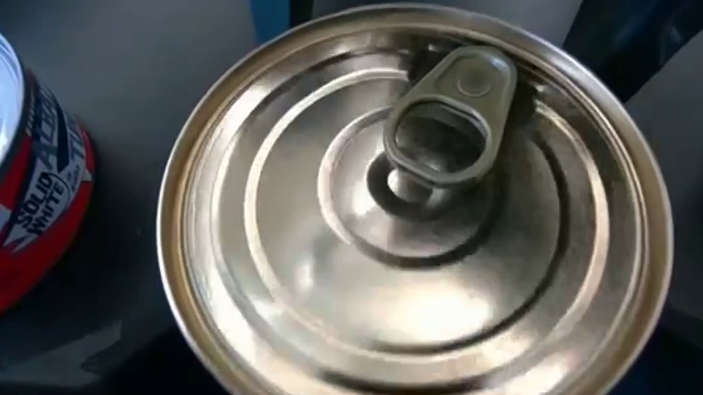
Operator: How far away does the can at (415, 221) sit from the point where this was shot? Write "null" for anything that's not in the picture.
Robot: From the viewpoint of this photo, the can at (415, 221) is 0.080 meters away.
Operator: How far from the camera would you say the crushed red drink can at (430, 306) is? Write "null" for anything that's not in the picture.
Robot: null
